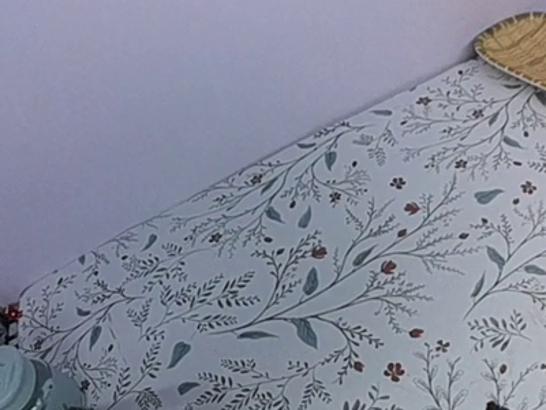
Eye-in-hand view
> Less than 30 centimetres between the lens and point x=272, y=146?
no
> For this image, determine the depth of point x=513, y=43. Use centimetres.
57.1 centimetres
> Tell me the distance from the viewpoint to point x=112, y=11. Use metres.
0.421 metres
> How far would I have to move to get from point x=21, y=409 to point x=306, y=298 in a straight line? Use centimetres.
29.3 centimetres
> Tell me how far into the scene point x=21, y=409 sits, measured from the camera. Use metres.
0.358 metres
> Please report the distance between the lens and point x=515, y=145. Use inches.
18.6 inches
